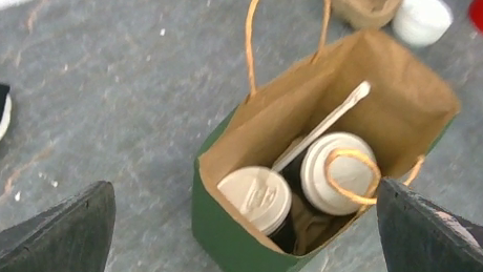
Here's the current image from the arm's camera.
Q1. From the wrist camera, does the white lid @ 256,190 show up left or right of the gripper?
A1. right

Q2. Checking alignment with the green bag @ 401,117: does the arm go left or right?
A2. right

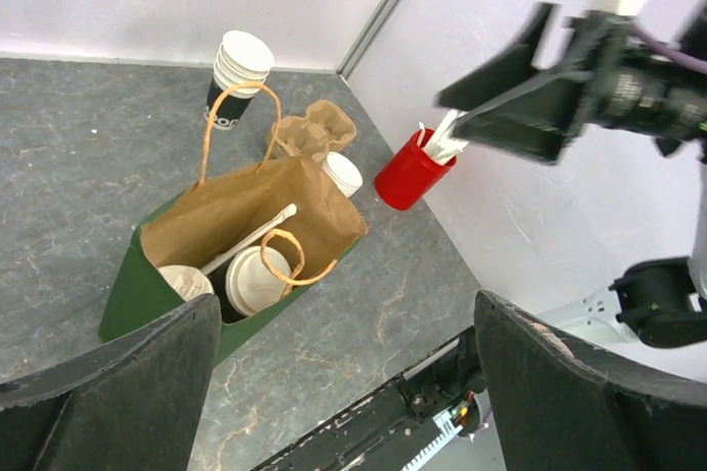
Q3. From the wrist camera, does the cup @ 249,287 show up left or right of the gripper?
A3. left

Q4. Checking alignment with the bag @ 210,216: does the arm go left or right?
A4. left

